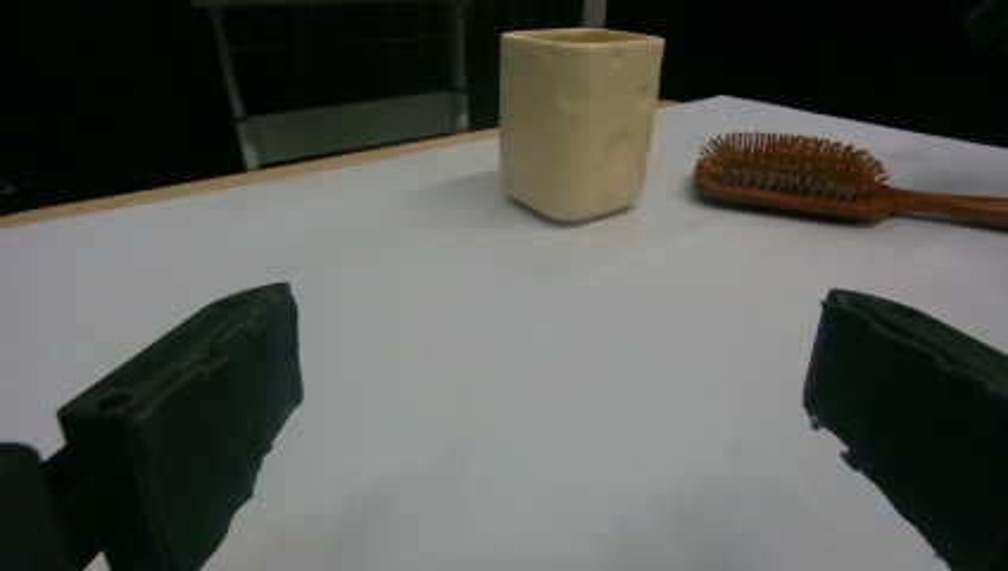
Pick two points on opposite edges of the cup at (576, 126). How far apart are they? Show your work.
True size: about 9.9 cm
Endpoints: (500, 126), (652, 126)
Size in pixels = 652 - 500 = 152 px
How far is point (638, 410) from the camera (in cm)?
20.1
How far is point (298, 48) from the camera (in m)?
1.597
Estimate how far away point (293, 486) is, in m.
0.170
